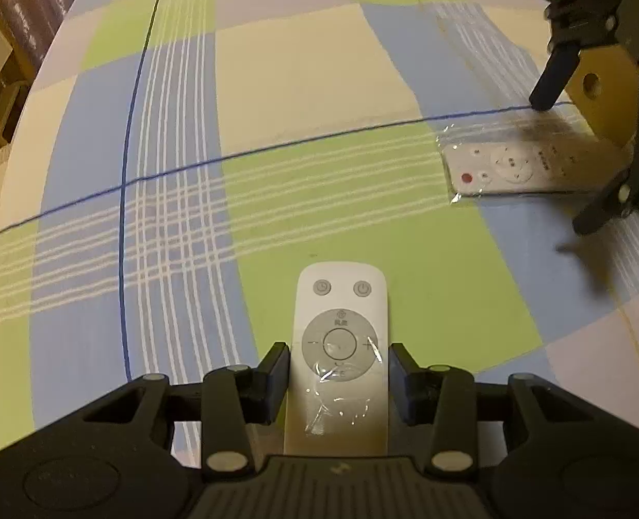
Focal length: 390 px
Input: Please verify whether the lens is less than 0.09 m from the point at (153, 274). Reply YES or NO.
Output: NO
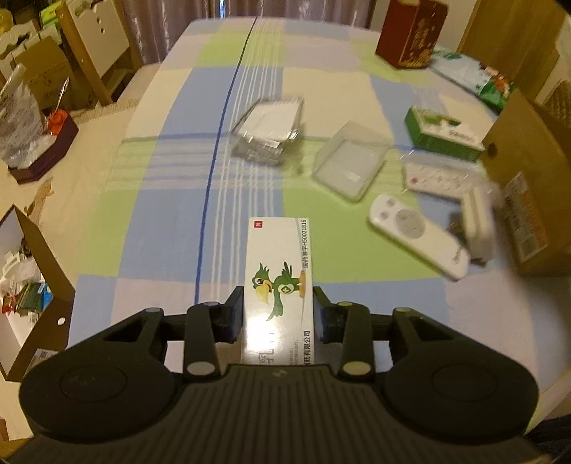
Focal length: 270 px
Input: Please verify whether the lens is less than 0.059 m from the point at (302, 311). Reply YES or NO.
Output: NO
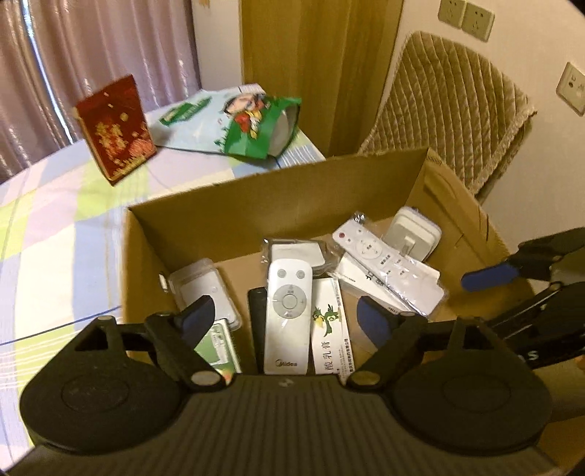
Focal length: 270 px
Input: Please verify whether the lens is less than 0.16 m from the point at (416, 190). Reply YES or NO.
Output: NO
